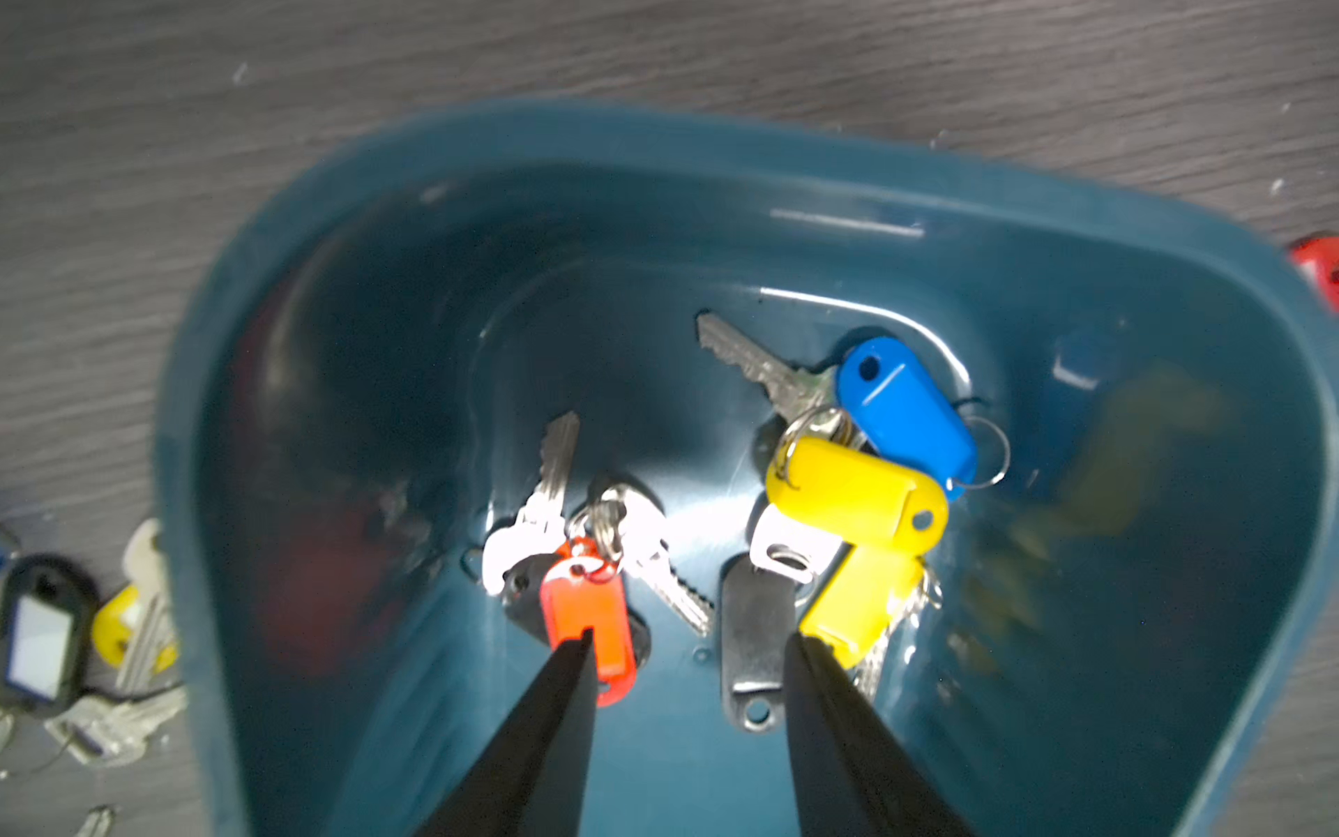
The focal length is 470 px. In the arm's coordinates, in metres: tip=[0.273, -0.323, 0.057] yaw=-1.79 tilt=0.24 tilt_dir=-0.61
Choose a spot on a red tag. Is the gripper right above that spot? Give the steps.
Red tag: at (590, 609)
Spot straight below the gripper: (666, 562)
Offset right in the image: about -0.021 m
Offset up in the image: about -0.010 m
Image right, in the arm's axes = (cos(yaw), sin(yaw)) = (cos(-1.79), sin(-1.79)) = (-0.217, -0.976)
Image up, in the arm's axes = (-sin(yaw), cos(yaw)) = (0.976, -0.217)
Move = offset right * image right + offset up * image up = -0.021 * (-0.217, -0.976) + (-0.010) * (0.976, -0.217) = (-0.005, 0.023) m
Target = tip + move = (0.273, -0.323) + (-0.005, 0.023) = (0.268, -0.300) m
Length of the move = sqrt((-0.005)^2 + 0.023^2) = 0.024 m
Lined up (within 0.02 m)? 0.024 >= 0.02, so no
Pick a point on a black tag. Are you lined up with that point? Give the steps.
Black tag: at (754, 637)
Spot straight below the gripper: (666, 562)
Offset right in the image: about 0.025 m
Offset up in the image: about -0.023 m
Image right, in the arm's axes = (cos(yaw), sin(yaw)) = (cos(-1.79), sin(-1.79)) = (-0.217, -0.976)
Image up, in the arm's axes = (-sin(yaw), cos(yaw)) = (0.976, -0.217)
Move = offset right * image right + offset up * image up = 0.025 * (-0.217, -0.976) + (-0.023) * (0.976, -0.217) = (-0.028, -0.019) m
Target = tip + move = (0.273, -0.323) + (-0.028, -0.019) = (0.245, -0.342) m
Length of the move = sqrt((-0.028)^2 + (-0.019)^2) = 0.034 m
Lined up (within 0.02 m)? 0.034 >= 0.02, so no
